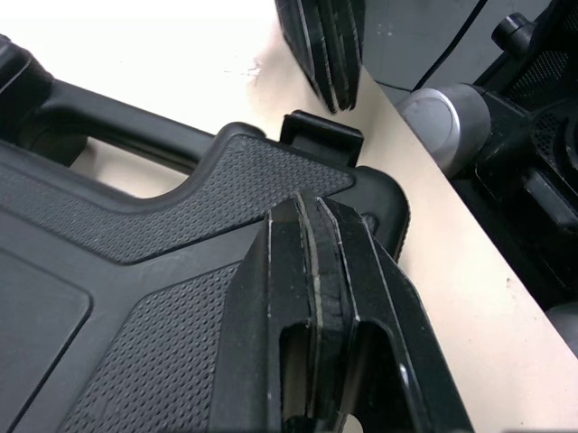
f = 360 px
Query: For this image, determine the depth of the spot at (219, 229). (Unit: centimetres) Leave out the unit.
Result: 10.3
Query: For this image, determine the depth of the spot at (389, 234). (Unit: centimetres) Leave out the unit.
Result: 10.7
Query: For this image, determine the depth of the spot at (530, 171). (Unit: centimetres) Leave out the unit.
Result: 26.4
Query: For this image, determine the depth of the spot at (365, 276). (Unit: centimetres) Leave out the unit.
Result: 6.2
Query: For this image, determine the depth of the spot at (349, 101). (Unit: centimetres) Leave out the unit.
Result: 14.2
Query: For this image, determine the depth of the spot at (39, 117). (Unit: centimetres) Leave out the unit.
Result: 15.0
